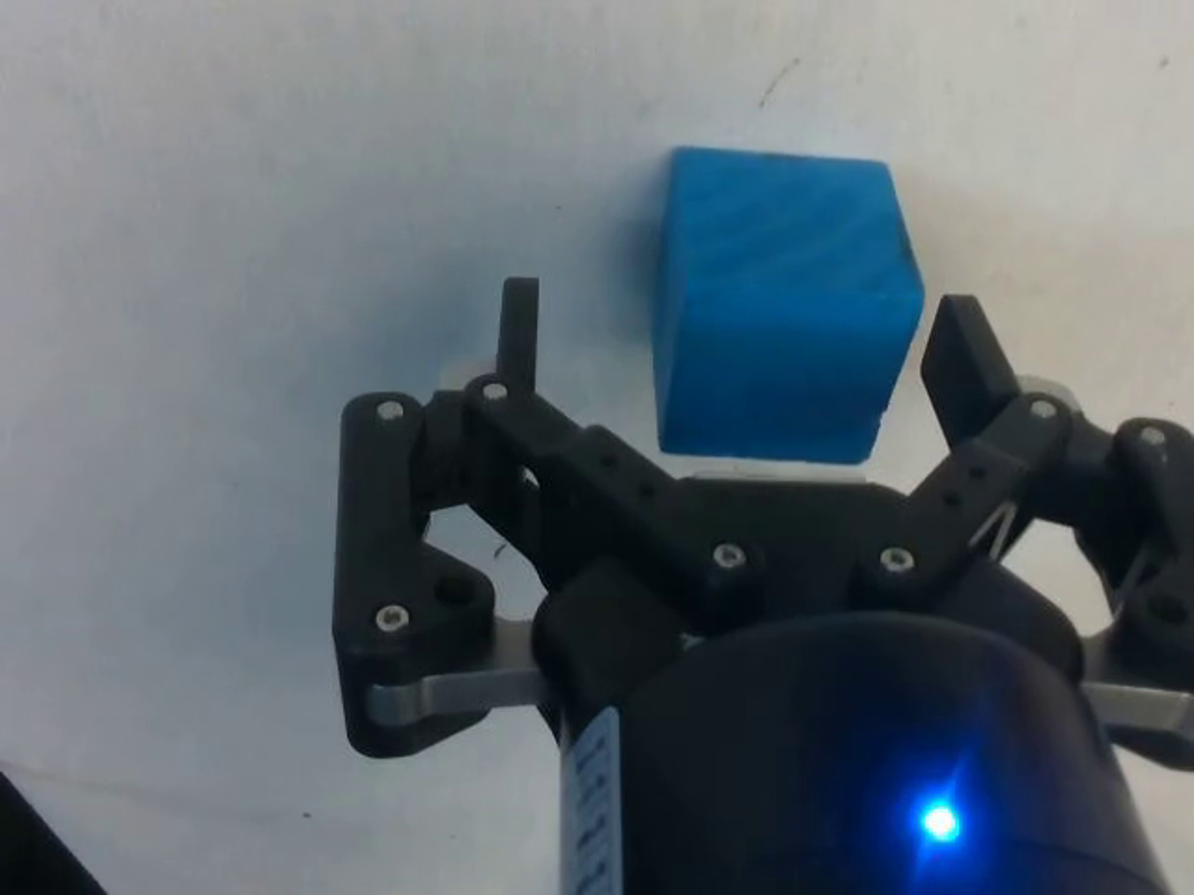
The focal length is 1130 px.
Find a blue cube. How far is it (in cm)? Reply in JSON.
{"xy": [790, 306], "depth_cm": 22.8}
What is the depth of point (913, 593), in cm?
13.0
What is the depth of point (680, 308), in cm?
23.1
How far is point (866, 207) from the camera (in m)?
0.25
